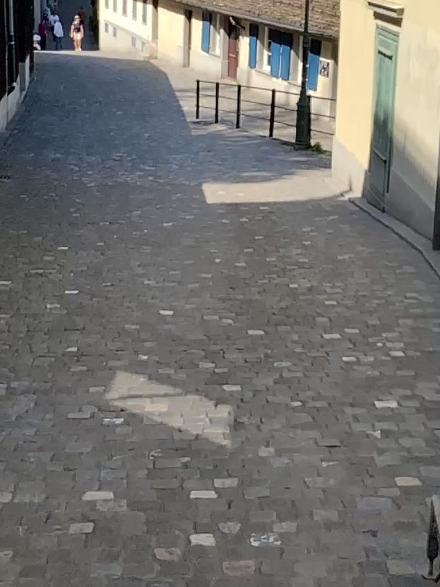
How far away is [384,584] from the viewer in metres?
3.22

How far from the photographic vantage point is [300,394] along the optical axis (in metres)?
4.92

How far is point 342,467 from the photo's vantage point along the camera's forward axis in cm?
409

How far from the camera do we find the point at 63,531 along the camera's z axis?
11.7 ft

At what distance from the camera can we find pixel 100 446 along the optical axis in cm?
430

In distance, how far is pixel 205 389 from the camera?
5005 mm
